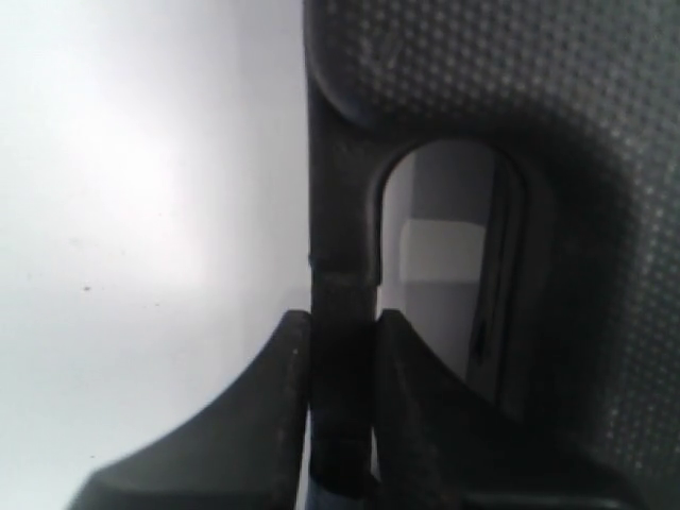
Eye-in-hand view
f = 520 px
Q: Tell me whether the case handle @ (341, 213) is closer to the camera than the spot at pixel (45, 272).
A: yes
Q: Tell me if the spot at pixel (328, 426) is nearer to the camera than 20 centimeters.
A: yes
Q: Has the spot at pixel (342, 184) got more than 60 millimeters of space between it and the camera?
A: yes
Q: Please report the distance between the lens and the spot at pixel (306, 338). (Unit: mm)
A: 102 millimeters
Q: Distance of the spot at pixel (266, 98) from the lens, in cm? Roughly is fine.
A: 12 centimeters
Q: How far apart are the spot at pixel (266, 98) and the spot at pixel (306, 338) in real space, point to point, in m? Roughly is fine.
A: 0.06 meters
